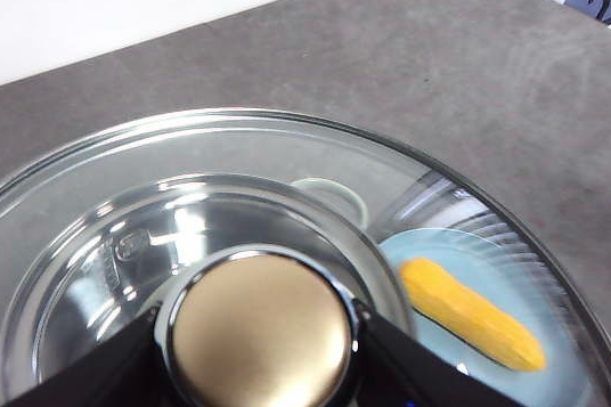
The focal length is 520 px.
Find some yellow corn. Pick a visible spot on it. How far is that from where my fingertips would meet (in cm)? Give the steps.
Where the fingertips would meet: at (257, 317), depth: about 13.3 cm
Yellow corn: at (438, 294), depth: about 45.3 cm
Forward = object depth - fingertip depth = 45.3 - 13.3 = 32.0 cm
Right of the fingertips: about 15.7 cm
Down from the fingertips: about 4.5 cm
Total distance = sqrt(forward^2 + right^2 + down^2) = sqrt(32.0^2 + 15.7^2 + 4.5^2) = 35.9 cm
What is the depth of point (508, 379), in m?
0.431
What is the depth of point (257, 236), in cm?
20.0
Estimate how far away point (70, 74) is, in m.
0.689
